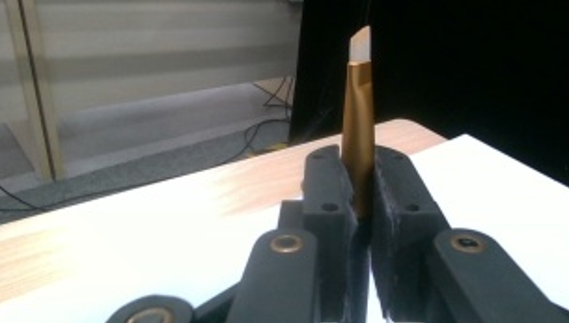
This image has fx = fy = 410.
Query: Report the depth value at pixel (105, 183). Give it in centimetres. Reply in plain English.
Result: Measured from the camera, pixel (105, 183) is 147 cm away.
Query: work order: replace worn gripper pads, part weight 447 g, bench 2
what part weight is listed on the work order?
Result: 447 g
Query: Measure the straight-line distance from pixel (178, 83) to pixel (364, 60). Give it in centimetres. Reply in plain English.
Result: The real-world distance between pixel (178, 83) and pixel (364, 60) is approximately 154 cm.
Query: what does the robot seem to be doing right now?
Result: gripping a slim upright object
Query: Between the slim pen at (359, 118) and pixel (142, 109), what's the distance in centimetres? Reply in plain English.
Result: The vector from the slim pen at (359, 118) to pixel (142, 109) has a length of 182 cm.
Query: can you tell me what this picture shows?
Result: a dark gripper holds a slim gold object with a pale slanted tip above a light wood table with a white sheet on it, with cables on the floor behind.
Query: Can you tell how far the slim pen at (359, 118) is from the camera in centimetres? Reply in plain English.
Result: From where the picture was taken, the slim pen at (359, 118) is about 9 cm away.
